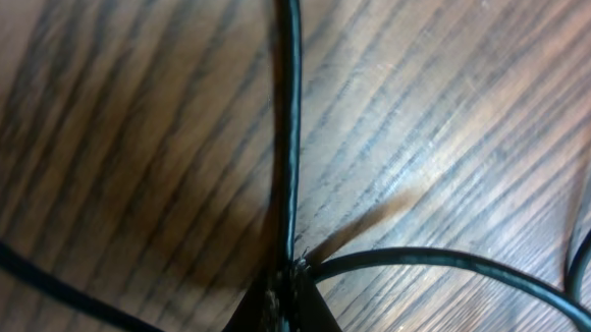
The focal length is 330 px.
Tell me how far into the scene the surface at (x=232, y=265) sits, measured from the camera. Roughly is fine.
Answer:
9 cm
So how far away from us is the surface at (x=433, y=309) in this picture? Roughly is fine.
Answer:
12 cm
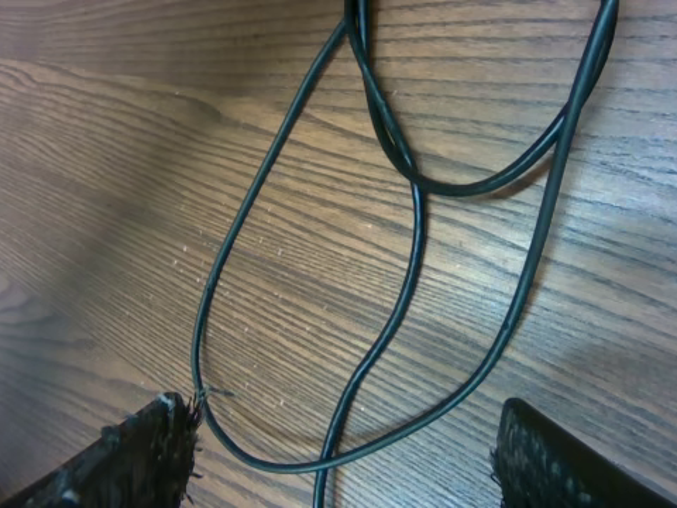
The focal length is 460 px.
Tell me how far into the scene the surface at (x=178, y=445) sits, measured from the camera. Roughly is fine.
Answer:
8 cm
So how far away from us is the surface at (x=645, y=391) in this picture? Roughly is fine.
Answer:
14 cm
